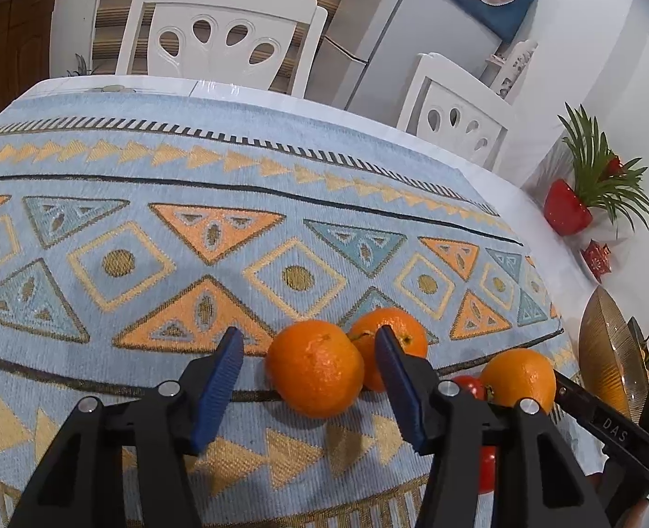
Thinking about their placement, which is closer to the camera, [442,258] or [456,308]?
[456,308]

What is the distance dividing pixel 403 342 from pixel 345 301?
0.050 m

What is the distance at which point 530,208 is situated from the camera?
589 mm

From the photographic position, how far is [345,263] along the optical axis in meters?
0.188

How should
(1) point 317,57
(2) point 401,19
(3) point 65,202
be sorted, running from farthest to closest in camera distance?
(1) point 317,57
(2) point 401,19
(3) point 65,202

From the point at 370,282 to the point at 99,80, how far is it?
1.444 feet

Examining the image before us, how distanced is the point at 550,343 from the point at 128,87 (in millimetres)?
585

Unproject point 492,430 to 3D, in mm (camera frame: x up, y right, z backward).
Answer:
(-47, 48, -62)

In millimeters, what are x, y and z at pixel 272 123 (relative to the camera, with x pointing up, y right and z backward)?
(153, -55, -288)

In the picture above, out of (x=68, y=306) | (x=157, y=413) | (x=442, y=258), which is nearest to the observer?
(x=157, y=413)

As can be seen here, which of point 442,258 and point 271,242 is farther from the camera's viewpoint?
point 442,258

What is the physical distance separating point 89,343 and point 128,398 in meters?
0.032

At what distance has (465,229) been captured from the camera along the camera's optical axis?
28.1cm

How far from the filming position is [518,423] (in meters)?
0.058

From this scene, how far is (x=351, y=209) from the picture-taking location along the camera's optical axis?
223 mm

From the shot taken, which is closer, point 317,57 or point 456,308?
point 456,308

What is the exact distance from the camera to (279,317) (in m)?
0.148

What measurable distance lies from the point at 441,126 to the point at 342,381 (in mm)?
642

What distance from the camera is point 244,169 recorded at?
19.9 centimetres

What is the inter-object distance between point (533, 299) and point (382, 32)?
37.77 inches

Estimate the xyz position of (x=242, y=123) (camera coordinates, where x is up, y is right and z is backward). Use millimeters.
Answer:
(142, -82, -263)

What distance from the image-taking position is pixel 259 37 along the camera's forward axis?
0.407 meters

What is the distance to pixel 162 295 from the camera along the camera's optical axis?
5.00 inches
